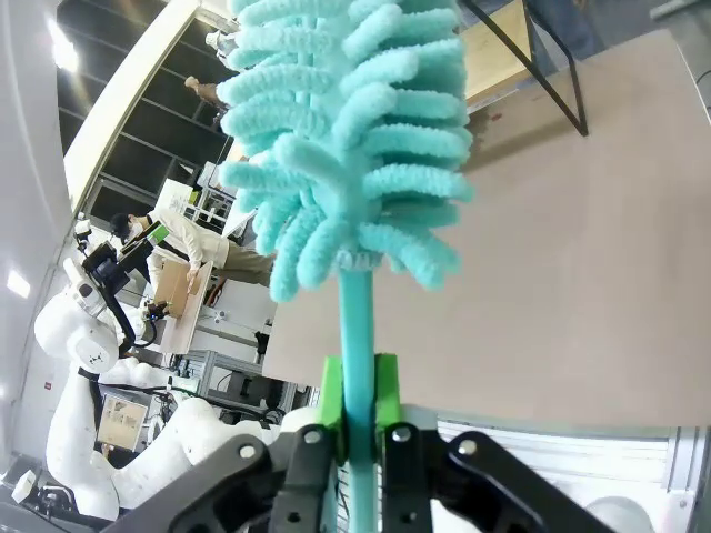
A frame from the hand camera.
Query: For this image, is the camera closer to point (83, 74) or not, when compared with point (622, 63)? Return a boolean.
Result: False
Query: Which one is farther, camera-wise: point (130, 148) or point (648, 311)?
Result: Point (130, 148)
Query: From the camera, how far is point (664, 215), in mm?
Result: About 408 millimetres
